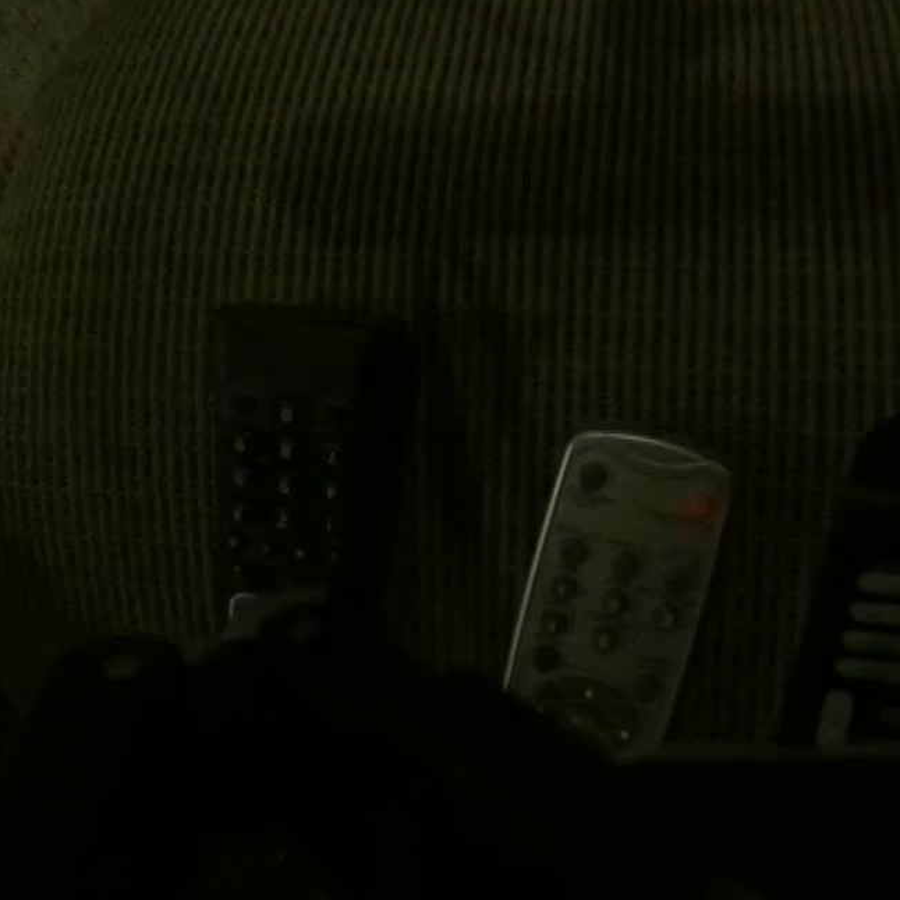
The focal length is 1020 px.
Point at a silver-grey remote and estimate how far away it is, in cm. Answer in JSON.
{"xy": [627, 578], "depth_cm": 26.5}
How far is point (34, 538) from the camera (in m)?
0.325
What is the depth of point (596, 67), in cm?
30.9
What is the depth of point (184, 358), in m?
0.306
